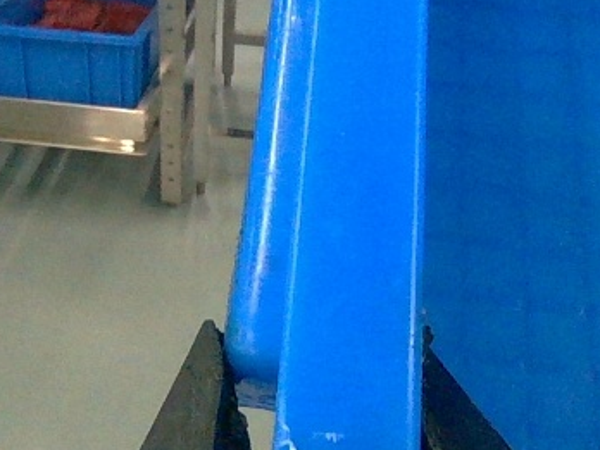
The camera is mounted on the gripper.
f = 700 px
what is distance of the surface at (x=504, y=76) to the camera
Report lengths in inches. Depth: 11.1 in.
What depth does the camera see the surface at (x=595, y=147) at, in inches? Somewhere near 10.7 in.
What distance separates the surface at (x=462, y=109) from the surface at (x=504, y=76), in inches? It comes to 0.9 in.
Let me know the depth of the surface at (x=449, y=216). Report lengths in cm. 26.2 cm or so.
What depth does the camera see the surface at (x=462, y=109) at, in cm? Its depth is about 27.9 cm.
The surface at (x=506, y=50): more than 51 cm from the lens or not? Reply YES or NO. NO.
